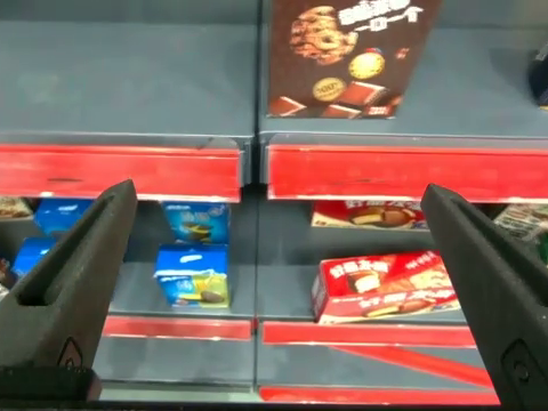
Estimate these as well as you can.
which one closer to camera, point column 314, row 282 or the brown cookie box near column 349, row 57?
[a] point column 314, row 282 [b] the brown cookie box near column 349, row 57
[b]
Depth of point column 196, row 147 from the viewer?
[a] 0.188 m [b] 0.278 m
[b]
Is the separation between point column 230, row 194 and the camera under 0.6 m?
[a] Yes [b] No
[a]
